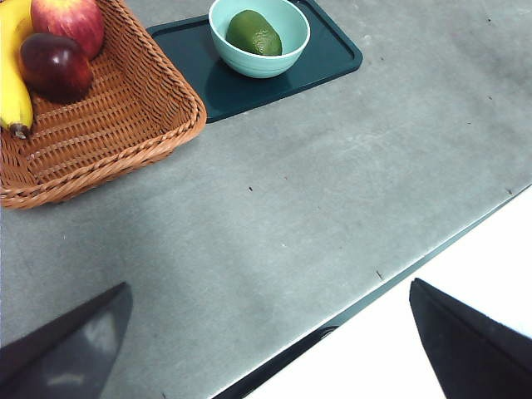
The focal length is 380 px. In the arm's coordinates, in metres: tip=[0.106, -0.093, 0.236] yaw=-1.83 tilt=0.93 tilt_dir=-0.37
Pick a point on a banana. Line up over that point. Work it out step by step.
Banana: pixel (11, 75)
Going straight down, the gripper lands at: (232, 380)
Gap right in the image ~ -0.227 m
Gap up in the image ~ 0.251 m
Image right, in the arm's axes = (cos(yaw), sin(yaw)) = (cos(-1.83), sin(-1.83)) = (-0.256, -0.967)
Image up, in the arm's axes = (-sin(yaw), cos(yaw)) = (0.967, -0.256)
Move = gap right * image right + gap up * image up = -0.227 * (-0.256, -0.967) + 0.251 * (0.967, -0.256) = (0.301, 0.155) m
Target = tip + move = (0.106, -0.093) + (0.301, 0.155) = (0.407, 0.062) m
Length of the move = sqrt(0.301**2 + 0.155**2) = 0.339 m
Already lined up (within 0.02 m)? 0.339 >= 0.02, so no
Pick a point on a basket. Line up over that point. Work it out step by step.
Basket: pixel (125, 125)
Going straight down, the gripper lands at: (232, 380)
Gap right in the image ~ -0.127 m
Gap up in the image ~ 0.241 m
Image right, in the arm's axes = (cos(yaw), sin(yaw)) = (cos(-1.83), sin(-1.83)) = (-0.256, -0.967)
Image up, in the arm's axes = (-sin(yaw), cos(yaw)) = (0.967, -0.256)
Move = gap right * image right + gap up * image up = -0.127 * (-0.256, -0.967) + 0.241 * (0.967, -0.256) = (0.266, 0.061) m
Target = tip + move = (0.106, -0.093) + (0.266, 0.061) = (0.372, -0.032) m
Length of the move = sqrt(0.266**2 + 0.061**2) = 0.273 m
Already lined up (within 0.02 m)? 0.273 >= 0.02, so no
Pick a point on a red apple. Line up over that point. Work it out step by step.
Red apple: pixel (70, 20)
Going straight down, the gripper lands at: (232, 380)
Gap right in the image ~ -0.185 m
Gap up in the image ~ 0.314 m
Image right, in the arm's axes = (cos(yaw), sin(yaw)) = (cos(-1.83), sin(-1.83)) = (-0.256, -0.967)
Image up, in the arm's axes = (-sin(yaw), cos(yaw)) = (0.967, -0.256)
Move = gap right * image right + gap up * image up = -0.185 * (-0.256, -0.967) + 0.314 * (0.967, -0.256) = (0.351, 0.099) m
Target = tip + move = (0.106, -0.093) + (0.351, 0.099) = (0.457, 0.006) m
Length of the move = sqrt(0.351**2 + 0.099**2) = 0.365 m
Already lined up (within 0.02 m)? 0.365 >= 0.02, so no
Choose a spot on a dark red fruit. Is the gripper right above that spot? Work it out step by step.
Dark red fruit: pixel (54, 65)
Going straight down, the gripper lands at: (232, 380)
Gap right in the image ~ -0.185 m
Gap up in the image ~ 0.256 m
Image right, in the arm's axes = (cos(yaw), sin(yaw)) = (cos(-1.83), sin(-1.83)) = (-0.256, -0.967)
Image up, in the arm's axes = (-sin(yaw), cos(yaw)) = (0.967, -0.256)
Move = gap right * image right + gap up * image up = -0.185 * (-0.256, -0.967) + 0.256 * (0.967, -0.256) = (0.295, 0.113) m
Target = tip + move = (0.106, -0.093) + (0.295, 0.113) = (0.401, 0.020) m
Length of the move = sqrt(0.295**2 + 0.113**2) = 0.316 m
Lined up (within 0.02 m)? 0.316 >= 0.02, so no
